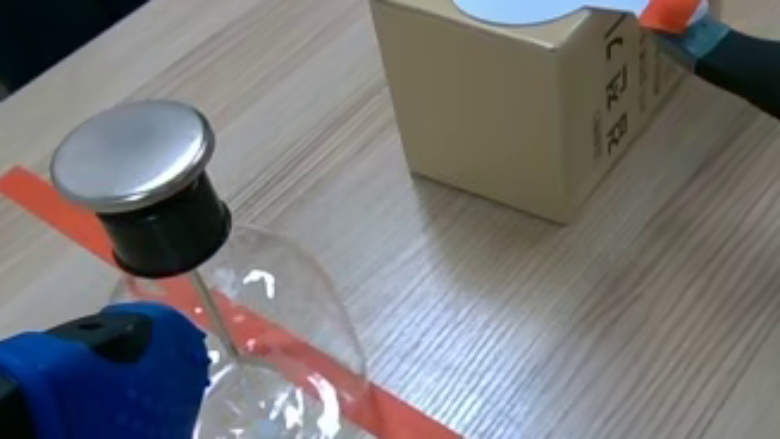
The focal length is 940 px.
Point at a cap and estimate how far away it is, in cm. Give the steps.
Location: (132, 161)
Endpoints: (97, 116), (213, 249)
Apparent size = √((213 − 97)² + (249 − 116)²) = 176 px
True size ≈ 5.4 cm
Depth = focal length × true size ÷ apparent size = 940 × 5.4 ÷ 176 = 28.8 cm
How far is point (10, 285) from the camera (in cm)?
47.1
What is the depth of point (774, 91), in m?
0.298
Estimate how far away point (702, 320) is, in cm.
41.1
